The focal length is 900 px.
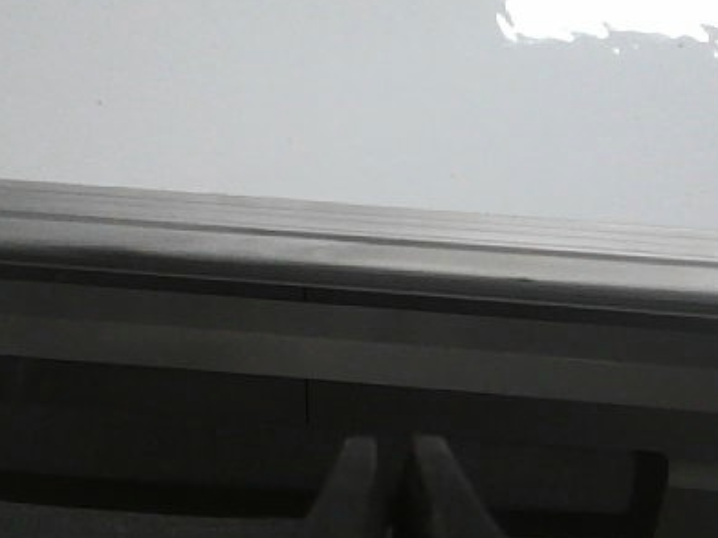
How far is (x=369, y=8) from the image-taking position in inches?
9.79

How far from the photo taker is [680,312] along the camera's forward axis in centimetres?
23.0

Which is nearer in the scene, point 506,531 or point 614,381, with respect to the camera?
point 614,381

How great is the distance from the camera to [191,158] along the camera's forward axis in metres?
0.246

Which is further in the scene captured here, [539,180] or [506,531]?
[506,531]

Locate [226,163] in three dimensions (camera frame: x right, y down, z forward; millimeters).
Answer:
(-36, -29, 245)

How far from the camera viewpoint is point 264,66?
249 millimetres

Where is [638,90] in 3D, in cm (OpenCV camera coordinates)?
(7.5, -4.8, 24.0)

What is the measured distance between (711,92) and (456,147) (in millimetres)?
69

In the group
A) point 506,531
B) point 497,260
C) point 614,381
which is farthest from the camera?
point 506,531

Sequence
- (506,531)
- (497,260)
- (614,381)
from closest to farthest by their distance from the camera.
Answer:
(497,260), (614,381), (506,531)

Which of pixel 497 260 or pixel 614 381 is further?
pixel 614 381

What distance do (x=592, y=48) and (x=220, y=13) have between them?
4.05 inches

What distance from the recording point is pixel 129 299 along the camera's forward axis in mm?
250

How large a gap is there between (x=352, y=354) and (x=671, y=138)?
0.106 meters

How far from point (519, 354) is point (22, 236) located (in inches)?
5.38

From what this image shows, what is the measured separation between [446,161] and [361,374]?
7.0 centimetres

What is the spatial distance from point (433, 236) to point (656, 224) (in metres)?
0.059

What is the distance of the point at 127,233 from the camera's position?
0.238 meters

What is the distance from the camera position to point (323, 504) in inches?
3.70

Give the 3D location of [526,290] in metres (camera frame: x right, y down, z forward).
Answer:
(0.043, 0.005, 0.230)

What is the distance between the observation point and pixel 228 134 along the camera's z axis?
0.246 meters

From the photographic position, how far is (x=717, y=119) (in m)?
0.237
